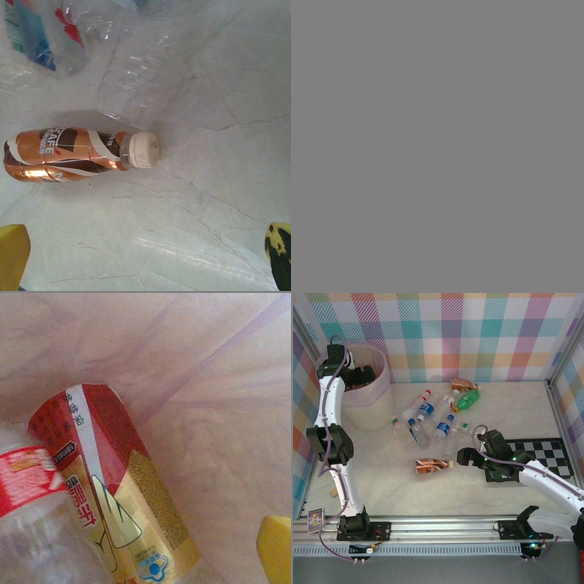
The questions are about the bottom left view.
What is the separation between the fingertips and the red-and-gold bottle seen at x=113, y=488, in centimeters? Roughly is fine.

Approximately 8 cm.

